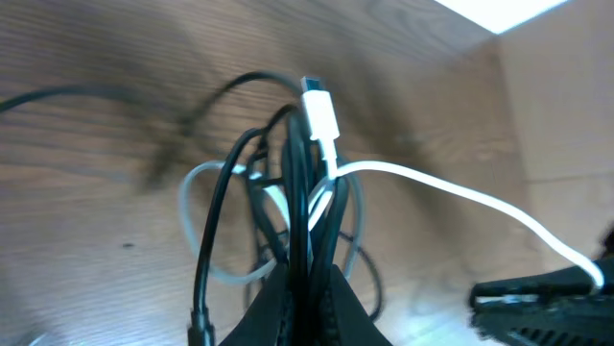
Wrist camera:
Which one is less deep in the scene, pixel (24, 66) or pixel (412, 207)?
pixel (24, 66)
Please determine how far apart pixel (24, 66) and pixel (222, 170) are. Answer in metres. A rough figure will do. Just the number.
0.16
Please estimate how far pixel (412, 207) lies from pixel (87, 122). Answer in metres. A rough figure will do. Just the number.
0.43
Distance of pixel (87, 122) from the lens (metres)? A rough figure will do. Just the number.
0.24
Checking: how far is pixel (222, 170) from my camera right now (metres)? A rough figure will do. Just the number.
0.28
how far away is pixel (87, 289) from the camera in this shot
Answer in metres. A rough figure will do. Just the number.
0.23
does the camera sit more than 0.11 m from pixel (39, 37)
yes
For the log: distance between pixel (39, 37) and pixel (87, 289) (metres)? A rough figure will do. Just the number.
0.19
